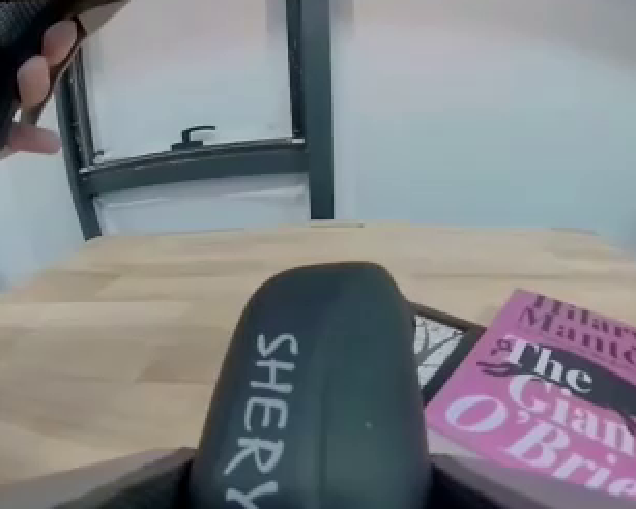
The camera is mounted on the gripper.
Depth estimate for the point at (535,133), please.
0.951 m
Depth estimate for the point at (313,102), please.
0.867 m
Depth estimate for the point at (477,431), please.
0.153 m
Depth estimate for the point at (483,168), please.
1.011 m
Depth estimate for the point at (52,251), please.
1.049 m
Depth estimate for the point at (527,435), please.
0.144 m
